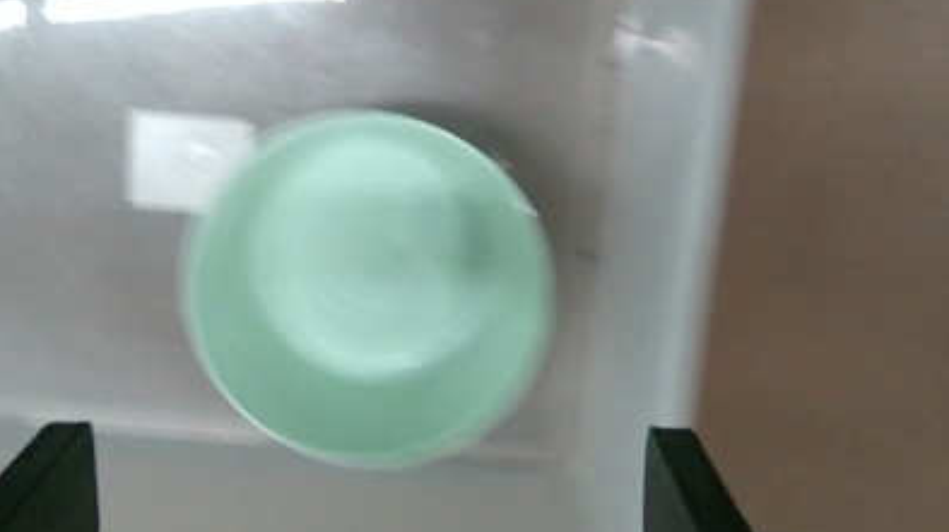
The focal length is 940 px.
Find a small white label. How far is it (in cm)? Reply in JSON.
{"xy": [184, 155], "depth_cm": 34.9}
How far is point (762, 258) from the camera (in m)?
0.35
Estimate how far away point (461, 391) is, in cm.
34.0
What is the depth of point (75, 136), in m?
0.35
